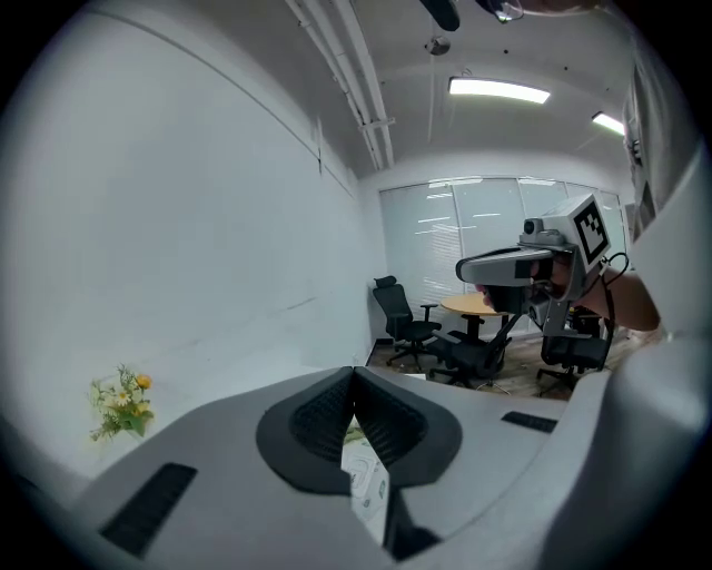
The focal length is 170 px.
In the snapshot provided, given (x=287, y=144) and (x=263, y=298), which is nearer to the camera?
(x=263, y=298)

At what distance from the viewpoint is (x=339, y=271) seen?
139.3 centimetres

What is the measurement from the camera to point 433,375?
156.0 cm

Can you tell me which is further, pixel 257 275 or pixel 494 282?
pixel 257 275

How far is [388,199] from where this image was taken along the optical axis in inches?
86.62

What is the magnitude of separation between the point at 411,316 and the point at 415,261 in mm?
758

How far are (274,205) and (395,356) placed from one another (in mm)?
2098

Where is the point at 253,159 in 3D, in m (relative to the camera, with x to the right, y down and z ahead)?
(-0.426, -0.523, 0.545)

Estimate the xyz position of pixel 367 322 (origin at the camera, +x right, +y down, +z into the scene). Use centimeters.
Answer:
(16.9, 49.7, 213.8)

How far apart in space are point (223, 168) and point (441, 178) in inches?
97.76

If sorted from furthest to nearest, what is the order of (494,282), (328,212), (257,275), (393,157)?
(393,157)
(328,212)
(257,275)
(494,282)

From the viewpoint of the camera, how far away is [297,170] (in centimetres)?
85.9

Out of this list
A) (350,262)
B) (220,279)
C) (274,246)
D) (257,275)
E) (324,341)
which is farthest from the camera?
(350,262)

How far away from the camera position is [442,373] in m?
1.46

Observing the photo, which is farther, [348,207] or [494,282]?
[348,207]

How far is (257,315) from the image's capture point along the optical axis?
57.2 cm

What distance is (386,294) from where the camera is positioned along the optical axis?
2134 mm

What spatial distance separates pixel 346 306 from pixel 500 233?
2269 millimetres

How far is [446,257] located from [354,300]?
1.41 meters

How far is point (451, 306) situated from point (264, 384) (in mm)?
1639

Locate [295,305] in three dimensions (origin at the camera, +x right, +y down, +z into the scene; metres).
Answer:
(-0.292, 0.106, 0.798)

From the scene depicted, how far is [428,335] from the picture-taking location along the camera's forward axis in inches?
66.68

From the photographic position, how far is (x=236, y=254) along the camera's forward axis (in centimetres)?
50.1
